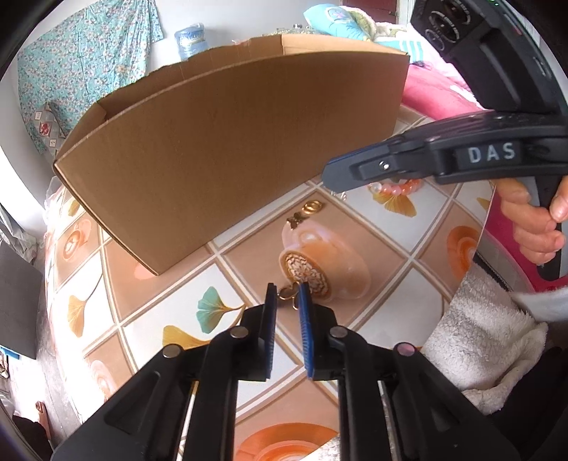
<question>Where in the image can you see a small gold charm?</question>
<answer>(294, 222)</answer>
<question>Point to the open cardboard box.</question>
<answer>(227, 156)</answer>
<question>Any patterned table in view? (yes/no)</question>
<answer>Yes</answer>
